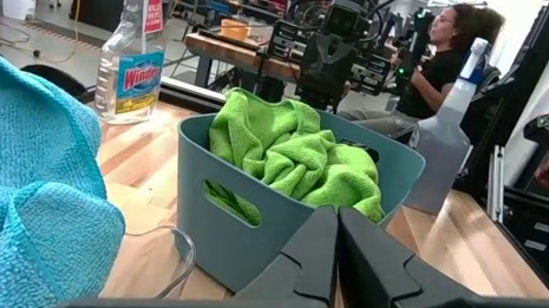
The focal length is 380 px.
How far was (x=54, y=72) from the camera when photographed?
0.620 meters

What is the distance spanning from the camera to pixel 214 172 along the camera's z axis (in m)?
0.302

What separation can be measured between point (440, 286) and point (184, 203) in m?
0.299

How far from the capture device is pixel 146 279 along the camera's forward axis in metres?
0.330

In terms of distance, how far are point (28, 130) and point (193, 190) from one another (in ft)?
0.470

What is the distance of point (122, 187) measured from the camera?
454 millimetres

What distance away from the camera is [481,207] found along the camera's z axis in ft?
2.307

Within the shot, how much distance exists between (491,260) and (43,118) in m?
0.554

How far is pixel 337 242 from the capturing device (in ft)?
0.268

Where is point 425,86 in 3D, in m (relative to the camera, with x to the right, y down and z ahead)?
(0.782, -0.348, 1.922)

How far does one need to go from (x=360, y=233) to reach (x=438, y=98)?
6.658 feet

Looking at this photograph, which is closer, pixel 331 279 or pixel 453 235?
pixel 331 279

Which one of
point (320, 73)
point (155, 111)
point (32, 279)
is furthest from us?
point (155, 111)

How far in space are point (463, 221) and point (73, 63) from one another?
12.823 ft

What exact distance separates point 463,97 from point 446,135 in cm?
6.4

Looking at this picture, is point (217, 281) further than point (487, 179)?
No

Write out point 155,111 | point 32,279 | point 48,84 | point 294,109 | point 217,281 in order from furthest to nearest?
1. point 155,111
2. point 294,109
3. point 217,281
4. point 48,84
5. point 32,279

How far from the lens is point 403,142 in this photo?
73.8cm

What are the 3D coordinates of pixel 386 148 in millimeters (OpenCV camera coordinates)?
(144, -8, 482)

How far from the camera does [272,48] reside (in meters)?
0.599

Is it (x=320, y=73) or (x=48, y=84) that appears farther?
(x=320, y=73)

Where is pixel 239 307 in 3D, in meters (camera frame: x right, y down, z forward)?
(-0.003, 0.014, 0.035)

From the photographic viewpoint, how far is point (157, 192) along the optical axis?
46.3 cm
